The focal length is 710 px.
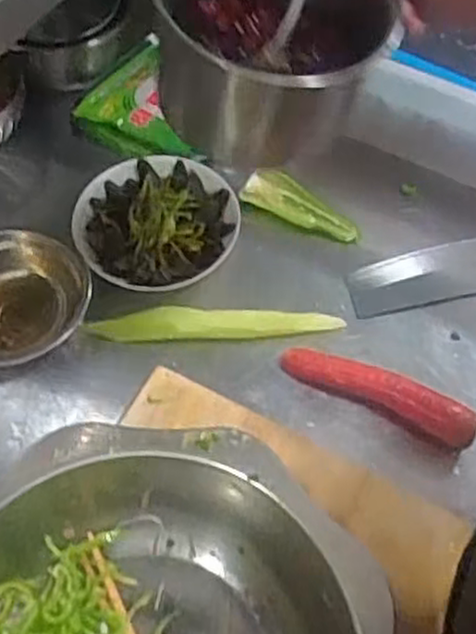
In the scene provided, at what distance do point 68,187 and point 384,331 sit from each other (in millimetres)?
428

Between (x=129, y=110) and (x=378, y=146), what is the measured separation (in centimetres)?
30.0

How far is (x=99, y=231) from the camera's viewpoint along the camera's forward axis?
0.770m

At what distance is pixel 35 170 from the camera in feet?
2.837

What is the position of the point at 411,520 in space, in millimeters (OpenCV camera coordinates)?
(150, 174, 628)

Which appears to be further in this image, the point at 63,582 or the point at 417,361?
the point at 417,361

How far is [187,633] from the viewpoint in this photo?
1.916 ft

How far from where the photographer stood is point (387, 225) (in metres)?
0.873

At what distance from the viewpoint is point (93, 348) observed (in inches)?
28.18

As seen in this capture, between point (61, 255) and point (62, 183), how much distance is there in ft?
0.628

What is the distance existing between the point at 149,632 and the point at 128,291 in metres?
0.307

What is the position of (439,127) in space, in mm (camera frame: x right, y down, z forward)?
(220, -207, 752)

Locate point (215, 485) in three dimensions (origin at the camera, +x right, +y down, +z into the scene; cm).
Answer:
(-1.6, 12.5, 55.1)

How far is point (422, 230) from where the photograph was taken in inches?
34.36

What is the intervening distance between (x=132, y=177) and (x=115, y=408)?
0.255 m

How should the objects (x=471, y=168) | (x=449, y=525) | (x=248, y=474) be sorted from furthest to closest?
(x=471, y=168)
(x=449, y=525)
(x=248, y=474)

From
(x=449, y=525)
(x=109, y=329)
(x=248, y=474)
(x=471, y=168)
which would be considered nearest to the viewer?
(x=248, y=474)

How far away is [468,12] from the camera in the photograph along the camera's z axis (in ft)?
1.445

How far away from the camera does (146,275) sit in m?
0.731

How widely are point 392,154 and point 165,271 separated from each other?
30.0cm

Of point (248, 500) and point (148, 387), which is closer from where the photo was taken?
point (248, 500)

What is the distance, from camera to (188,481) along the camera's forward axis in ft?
1.821

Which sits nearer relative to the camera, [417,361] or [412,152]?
[417,361]
